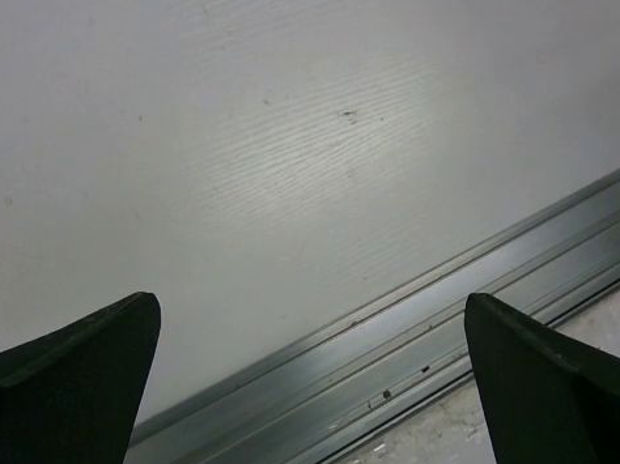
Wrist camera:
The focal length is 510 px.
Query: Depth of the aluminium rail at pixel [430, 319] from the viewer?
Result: 33.9 centimeters.
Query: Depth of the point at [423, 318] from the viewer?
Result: 33.8 centimeters.
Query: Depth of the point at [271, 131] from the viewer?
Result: 32.0 centimeters.
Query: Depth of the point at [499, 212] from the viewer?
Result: 35.3 centimeters.
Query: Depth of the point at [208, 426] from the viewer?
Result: 30.4 centimeters.
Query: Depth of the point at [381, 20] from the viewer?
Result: 34.0 centimeters.
